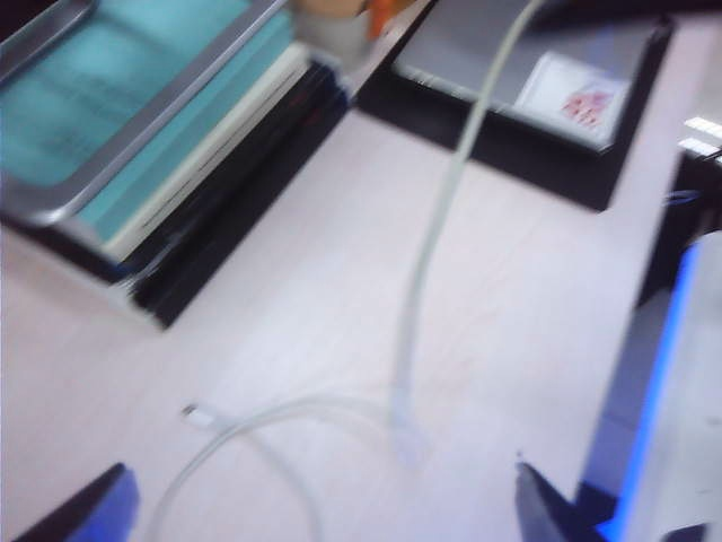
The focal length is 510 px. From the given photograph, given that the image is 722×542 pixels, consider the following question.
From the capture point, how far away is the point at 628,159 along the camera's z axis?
50.7cm

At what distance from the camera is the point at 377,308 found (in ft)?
1.38

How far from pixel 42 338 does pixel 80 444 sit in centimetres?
9.3

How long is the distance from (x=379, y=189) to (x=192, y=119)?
174mm

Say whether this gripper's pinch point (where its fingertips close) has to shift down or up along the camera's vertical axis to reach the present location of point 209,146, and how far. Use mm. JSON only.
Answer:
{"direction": "up", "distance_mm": 138}

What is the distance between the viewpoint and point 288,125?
46.0 cm

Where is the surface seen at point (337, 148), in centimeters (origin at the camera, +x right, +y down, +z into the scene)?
(-3.2, -12.2, 50.3)

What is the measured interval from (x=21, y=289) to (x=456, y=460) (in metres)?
0.37

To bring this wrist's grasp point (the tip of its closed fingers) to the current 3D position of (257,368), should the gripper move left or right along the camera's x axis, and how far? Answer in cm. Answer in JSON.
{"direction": "left", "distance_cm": 7.8}

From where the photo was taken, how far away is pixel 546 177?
489mm

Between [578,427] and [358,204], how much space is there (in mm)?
258

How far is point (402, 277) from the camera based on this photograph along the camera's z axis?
17.20 inches

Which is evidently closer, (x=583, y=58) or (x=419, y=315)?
(x=419, y=315)

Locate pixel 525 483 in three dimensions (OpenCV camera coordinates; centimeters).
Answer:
(2.8, 3.8, 9.2)

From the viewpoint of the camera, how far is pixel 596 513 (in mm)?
354

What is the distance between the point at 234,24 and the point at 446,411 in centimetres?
35.9

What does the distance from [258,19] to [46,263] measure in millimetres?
271

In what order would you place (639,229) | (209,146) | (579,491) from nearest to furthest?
(579,491) < (209,146) < (639,229)

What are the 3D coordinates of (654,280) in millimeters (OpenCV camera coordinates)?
(244, 7, 443)

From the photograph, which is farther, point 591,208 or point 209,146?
point 591,208

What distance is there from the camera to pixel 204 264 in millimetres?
415

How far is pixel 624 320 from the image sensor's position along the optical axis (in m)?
0.42

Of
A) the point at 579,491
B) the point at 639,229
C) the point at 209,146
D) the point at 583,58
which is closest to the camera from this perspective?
the point at 579,491

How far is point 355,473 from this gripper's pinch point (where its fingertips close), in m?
0.28

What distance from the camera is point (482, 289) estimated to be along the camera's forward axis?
433mm

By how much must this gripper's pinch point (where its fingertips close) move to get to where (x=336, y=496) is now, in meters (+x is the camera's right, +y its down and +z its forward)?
(-0.014, 0.116, 0.258)

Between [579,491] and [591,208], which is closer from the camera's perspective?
[579,491]
